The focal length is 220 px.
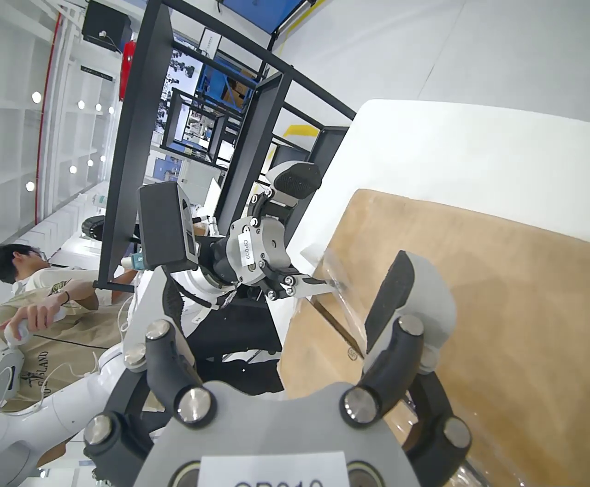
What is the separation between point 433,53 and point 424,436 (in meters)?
1.580

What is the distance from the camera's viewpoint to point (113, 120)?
4.311 m

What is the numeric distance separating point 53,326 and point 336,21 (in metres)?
3.000

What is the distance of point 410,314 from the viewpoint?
0.247ft

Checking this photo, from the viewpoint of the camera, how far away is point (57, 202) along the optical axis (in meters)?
4.459

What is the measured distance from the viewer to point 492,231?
0.120 m

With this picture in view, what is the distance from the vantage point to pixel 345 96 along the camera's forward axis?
1615 millimetres

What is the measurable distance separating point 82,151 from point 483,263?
20.809 feet

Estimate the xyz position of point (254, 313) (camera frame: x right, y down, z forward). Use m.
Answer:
(-0.137, 0.289, 0.961)

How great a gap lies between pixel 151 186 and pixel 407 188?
0.366 meters

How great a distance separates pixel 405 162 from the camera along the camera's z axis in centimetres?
37.6

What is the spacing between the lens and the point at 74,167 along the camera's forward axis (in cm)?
440.2

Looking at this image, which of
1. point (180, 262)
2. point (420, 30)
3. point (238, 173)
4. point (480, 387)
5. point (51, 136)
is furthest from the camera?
point (51, 136)

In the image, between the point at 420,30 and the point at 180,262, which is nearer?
the point at 180,262

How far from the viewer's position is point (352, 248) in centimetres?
21.1

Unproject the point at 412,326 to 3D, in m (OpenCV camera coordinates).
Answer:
(0.042, 0.026, 0.073)

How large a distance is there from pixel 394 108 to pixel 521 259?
0.428 metres

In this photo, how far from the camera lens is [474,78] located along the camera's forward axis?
0.831 meters

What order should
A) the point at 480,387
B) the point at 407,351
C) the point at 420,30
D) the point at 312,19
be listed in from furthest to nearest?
the point at 312,19 > the point at 420,30 > the point at 480,387 > the point at 407,351

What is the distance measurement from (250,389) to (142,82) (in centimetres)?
104.3

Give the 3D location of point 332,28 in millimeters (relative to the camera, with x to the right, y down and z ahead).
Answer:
(457, -2125, 2002)

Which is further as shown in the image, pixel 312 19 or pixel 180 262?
pixel 312 19

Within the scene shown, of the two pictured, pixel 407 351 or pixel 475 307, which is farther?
pixel 475 307
